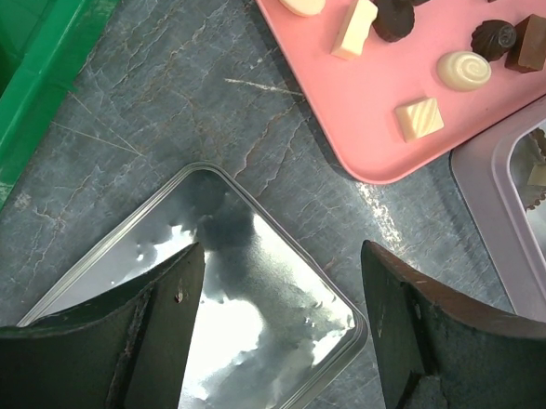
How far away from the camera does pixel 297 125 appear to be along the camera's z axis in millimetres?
255

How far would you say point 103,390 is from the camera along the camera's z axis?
0.228ft

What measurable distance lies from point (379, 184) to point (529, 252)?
0.351 ft

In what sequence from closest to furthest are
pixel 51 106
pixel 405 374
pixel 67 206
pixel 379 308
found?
pixel 405 374, pixel 379 308, pixel 51 106, pixel 67 206

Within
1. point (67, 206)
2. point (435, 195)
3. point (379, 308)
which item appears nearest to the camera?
point (379, 308)

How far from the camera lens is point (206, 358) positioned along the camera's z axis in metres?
0.264

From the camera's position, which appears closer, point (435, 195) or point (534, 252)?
point (534, 252)

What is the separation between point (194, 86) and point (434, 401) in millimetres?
224

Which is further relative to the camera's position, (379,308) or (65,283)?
(65,283)

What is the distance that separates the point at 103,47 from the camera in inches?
9.23

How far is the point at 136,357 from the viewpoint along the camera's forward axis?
83 millimetres

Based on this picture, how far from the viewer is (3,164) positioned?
19.2cm

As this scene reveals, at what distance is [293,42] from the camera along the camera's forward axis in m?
0.244

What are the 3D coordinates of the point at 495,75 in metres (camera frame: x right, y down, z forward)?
(0.166, -0.096, 0.264)

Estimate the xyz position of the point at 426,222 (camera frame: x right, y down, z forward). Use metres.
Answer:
(0.118, 0.014, 0.275)

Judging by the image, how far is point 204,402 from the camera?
10.58 inches

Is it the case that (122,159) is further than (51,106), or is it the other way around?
(122,159)

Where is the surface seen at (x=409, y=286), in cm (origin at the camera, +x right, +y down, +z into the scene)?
(3.6, 2.1, 9.3)

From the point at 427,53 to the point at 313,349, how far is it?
0.234 m

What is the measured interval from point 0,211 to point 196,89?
0.486 ft

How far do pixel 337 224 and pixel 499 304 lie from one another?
0.157 metres

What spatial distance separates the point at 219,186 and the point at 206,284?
0.070 m

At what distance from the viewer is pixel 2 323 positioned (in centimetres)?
24.7
